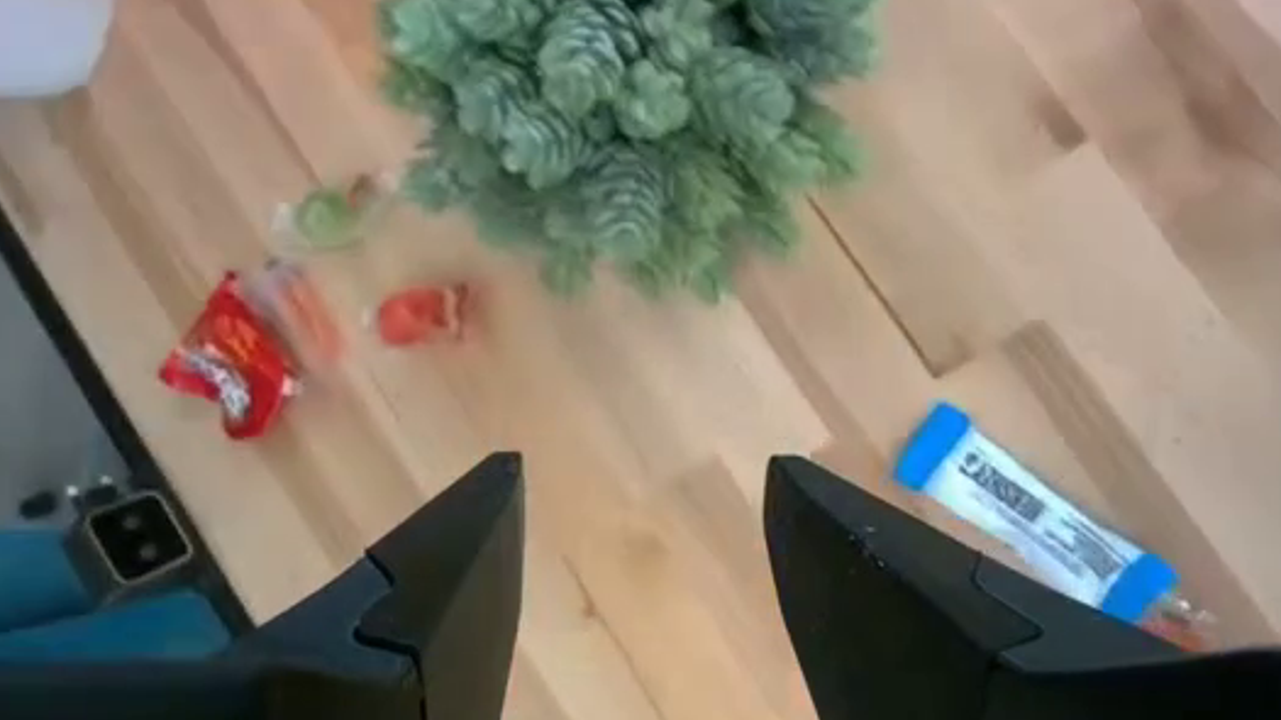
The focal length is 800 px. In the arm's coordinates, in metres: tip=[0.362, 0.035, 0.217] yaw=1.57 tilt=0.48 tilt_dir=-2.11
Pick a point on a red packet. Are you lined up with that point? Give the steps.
Red packet: pixel (230, 364)
Where the gripper would land: (852, 351)
Error right in the image: about -0.289 m
Error up in the image: about -0.016 m
Image right, in the arm's axes = (cos(yaw), sin(yaw)) = (cos(1.57), sin(1.57)) = (0.001, 1.000)
Image up, in the arm's axes = (-sin(yaw), cos(yaw)) = (-1.000, 0.001)
Move = error right * image right + error up * image up = -0.289 * (0.001, 1.000) + (-0.016) * (-1.000, 0.001) = (0.016, -0.289) m
Target = tip + move = (0.362, 0.035) + (0.016, -0.289) = (0.378, -0.254) m
Length of the move = sqrt(0.016^2 + (-0.289)^2) = 0.289 m
Lined up (within 0.02 m)? 0.289 >= 0.02, so no
